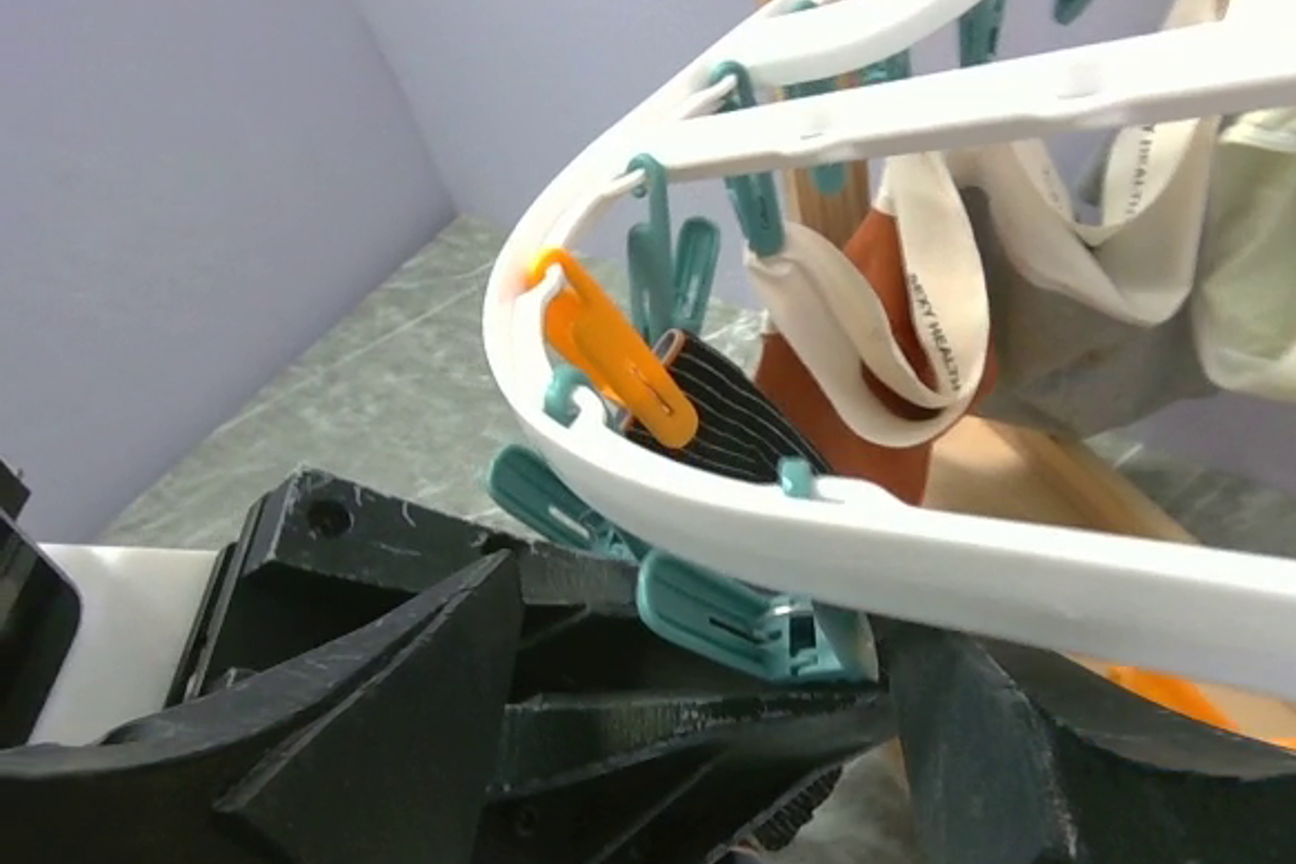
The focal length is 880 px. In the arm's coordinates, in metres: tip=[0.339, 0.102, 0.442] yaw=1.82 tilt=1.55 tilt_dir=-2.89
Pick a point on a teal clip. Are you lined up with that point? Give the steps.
Teal clip: pixel (748, 618)
Going straight down, the gripper lands at: (697, 574)
Offset right in the image ~ 0.005 m
Offset up in the image ~ 0.001 m
Image right, in the arm's axes = (cos(yaw), sin(yaw)) = (cos(1.82), sin(1.82)) = (-0.247, 0.969)
Image up, in the arm's axes = (-sin(yaw), cos(yaw)) = (-0.969, -0.247)
Move = offset right * image right + offset up * image up = 0.005 * (-0.247, 0.969) + 0.001 * (-0.969, -0.247) = (-0.002, 0.005) m
Target = tip + move = (0.339, 0.102) + (-0.002, 0.005) = (0.337, 0.107) m
Length of the move = sqrt((-0.002)**2 + 0.005**2) = 0.005 m
Lined up (within 0.02 m)? 0.005 < 0.02, so yes
